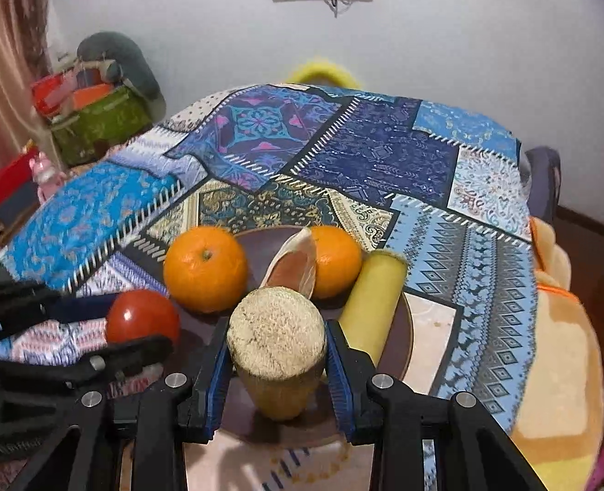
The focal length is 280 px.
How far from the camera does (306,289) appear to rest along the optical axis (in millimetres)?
191

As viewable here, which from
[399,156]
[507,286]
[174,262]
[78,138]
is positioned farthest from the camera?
[78,138]

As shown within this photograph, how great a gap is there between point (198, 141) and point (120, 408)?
410 millimetres

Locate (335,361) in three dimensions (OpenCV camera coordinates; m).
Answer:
(0.012, 0.040, 0.091)

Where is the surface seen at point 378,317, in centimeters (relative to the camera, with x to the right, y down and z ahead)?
(5.2, 4.7, 18.0)

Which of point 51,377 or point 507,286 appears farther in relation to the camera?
point 507,286

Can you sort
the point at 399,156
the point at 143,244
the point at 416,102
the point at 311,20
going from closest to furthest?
the point at 143,244, the point at 399,156, the point at 416,102, the point at 311,20

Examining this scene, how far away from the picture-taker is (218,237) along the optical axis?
0.203m

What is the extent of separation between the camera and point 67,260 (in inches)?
10.28

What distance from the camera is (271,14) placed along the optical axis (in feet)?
3.027

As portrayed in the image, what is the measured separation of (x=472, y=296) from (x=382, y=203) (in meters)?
0.155

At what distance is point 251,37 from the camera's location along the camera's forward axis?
101.5 centimetres

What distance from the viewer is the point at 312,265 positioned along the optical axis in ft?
0.607

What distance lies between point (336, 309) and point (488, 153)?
0.349 meters

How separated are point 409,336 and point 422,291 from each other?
5.8cm

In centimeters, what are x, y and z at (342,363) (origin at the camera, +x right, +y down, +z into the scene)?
(1.4, 3.9, 8.9)

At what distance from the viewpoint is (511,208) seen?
29.9 centimetres

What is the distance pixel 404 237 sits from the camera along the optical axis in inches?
11.56

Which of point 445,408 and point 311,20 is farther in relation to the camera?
point 311,20

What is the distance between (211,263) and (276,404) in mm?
109

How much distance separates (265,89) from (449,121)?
0.348m

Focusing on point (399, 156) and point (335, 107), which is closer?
point (399, 156)

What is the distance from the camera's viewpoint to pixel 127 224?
28.4cm
